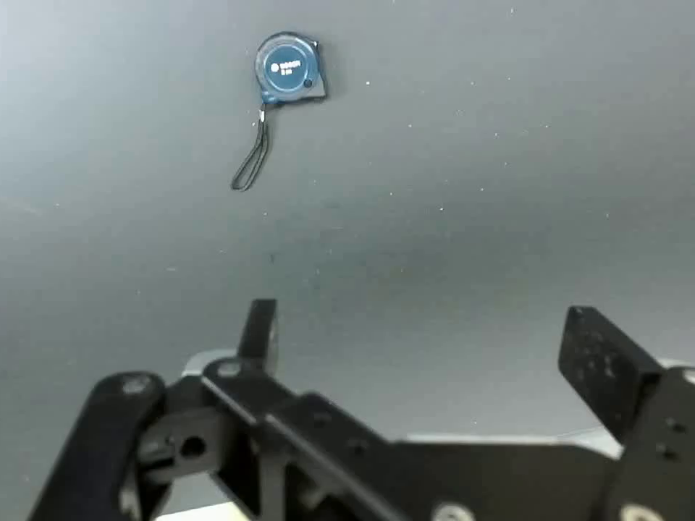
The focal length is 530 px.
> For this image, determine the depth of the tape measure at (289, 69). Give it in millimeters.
485
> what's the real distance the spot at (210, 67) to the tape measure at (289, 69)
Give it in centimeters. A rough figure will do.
9
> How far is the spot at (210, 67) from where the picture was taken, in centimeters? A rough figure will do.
51
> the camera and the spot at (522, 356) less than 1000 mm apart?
yep
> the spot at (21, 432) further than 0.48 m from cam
yep
